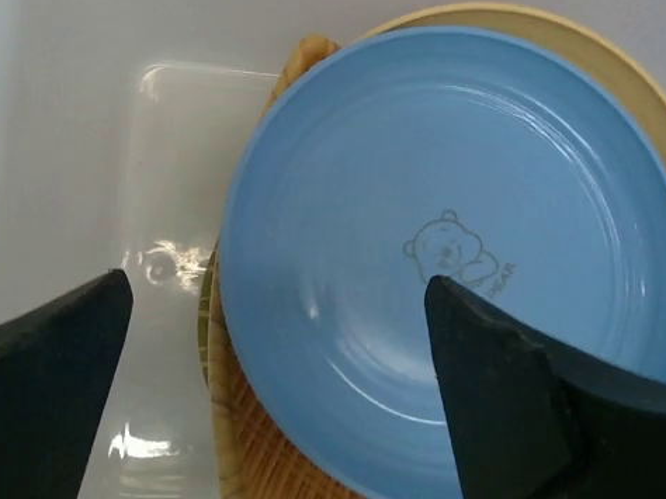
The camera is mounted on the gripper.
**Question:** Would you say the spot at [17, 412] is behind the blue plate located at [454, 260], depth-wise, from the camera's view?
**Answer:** no

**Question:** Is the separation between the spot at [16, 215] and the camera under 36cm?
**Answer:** yes

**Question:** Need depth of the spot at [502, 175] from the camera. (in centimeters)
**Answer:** Looks like 24.1cm.

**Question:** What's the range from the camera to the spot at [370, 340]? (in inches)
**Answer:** Around 8.7in.

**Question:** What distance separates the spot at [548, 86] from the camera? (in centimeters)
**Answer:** 23.8cm.

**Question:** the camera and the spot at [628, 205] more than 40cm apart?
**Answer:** no

